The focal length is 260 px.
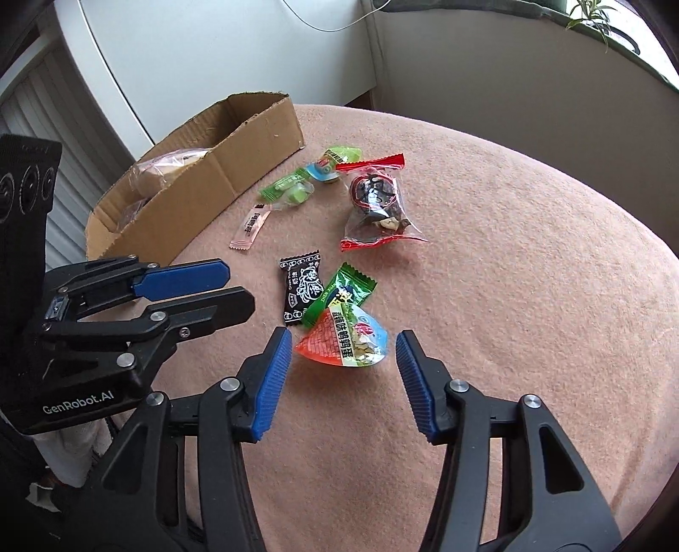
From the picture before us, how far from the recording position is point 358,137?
0.25m

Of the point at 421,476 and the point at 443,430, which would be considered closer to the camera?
the point at 443,430

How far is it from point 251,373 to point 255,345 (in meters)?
0.07

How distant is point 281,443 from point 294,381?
0.124ft

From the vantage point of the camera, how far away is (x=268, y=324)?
159 mm

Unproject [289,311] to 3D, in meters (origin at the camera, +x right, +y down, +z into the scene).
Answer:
(-0.032, 0.027, 0.158)

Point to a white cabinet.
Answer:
[211, 51]

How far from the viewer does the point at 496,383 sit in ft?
0.37

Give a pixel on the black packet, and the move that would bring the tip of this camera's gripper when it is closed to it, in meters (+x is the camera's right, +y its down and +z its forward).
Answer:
(300, 288), offset (-0.027, -0.024, 0.032)

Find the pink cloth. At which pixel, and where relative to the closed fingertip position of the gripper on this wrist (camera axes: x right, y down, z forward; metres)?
(509, 254), offset (0.113, -0.046, 0.022)

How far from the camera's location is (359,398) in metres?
0.12

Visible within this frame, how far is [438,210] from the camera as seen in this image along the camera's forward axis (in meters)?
0.18

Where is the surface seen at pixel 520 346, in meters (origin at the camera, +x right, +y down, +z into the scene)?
(0.103, 0.045, 0.120)

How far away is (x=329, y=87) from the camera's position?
1.731 feet

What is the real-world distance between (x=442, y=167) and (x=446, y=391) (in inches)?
7.60

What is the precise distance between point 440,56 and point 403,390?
2.316 feet

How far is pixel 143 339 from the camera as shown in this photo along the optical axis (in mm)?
76

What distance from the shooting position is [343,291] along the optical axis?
0.15 metres

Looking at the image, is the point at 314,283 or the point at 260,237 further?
the point at 260,237
